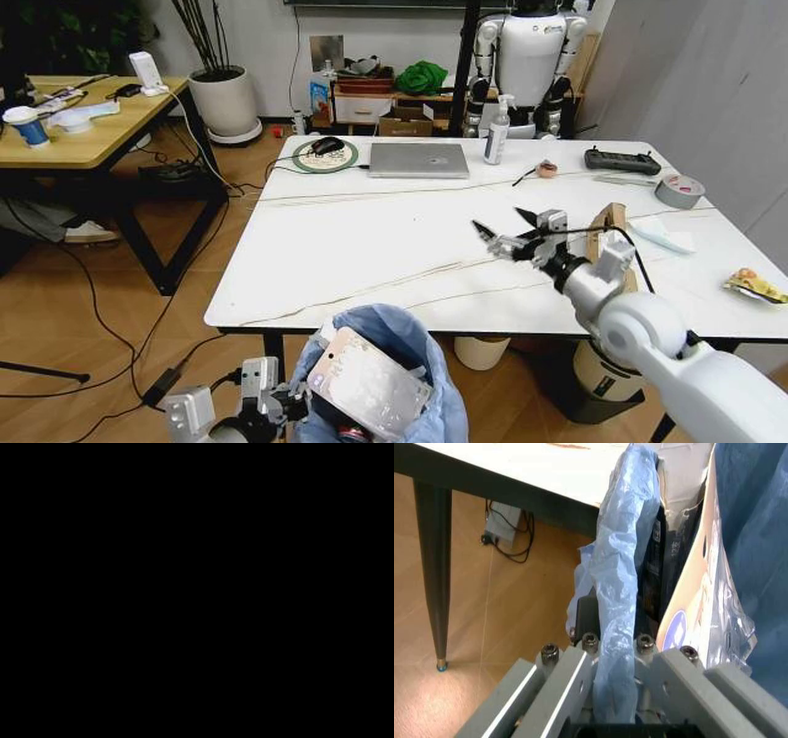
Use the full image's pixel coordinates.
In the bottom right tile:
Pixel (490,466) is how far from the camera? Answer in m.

Close to 0.200 metres.

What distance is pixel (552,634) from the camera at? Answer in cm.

Close to 95.0 centimetres.

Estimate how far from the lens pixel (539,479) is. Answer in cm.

Roughly 21.8 centimetres.

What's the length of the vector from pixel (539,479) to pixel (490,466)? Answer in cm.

Just about 4.9 centimetres.

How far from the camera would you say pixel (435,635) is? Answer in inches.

The camera is 21.9 inches from pixel (435,635).

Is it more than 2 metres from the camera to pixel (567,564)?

no

